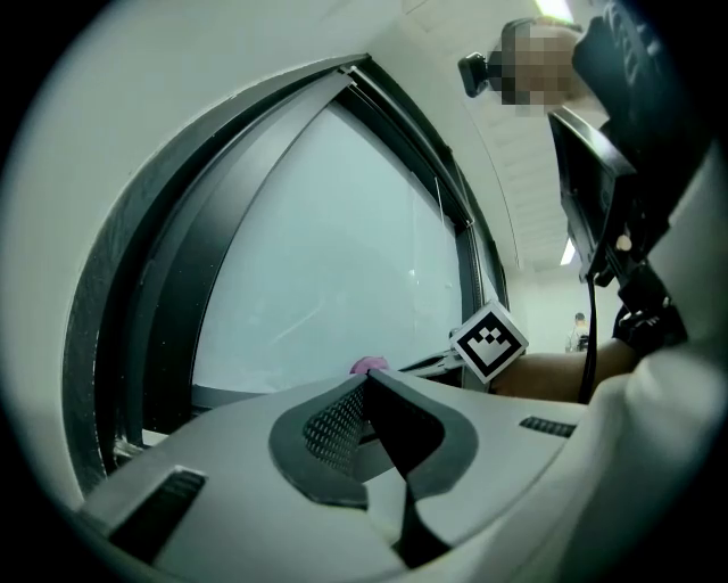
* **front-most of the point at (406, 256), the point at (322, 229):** point at (322, 229)
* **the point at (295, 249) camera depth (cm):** 23.6
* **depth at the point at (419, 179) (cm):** 59.8
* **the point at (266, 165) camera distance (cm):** 19.2
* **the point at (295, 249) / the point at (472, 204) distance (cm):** 184.9
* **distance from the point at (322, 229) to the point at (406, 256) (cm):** 24.2
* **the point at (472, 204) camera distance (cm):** 143.0
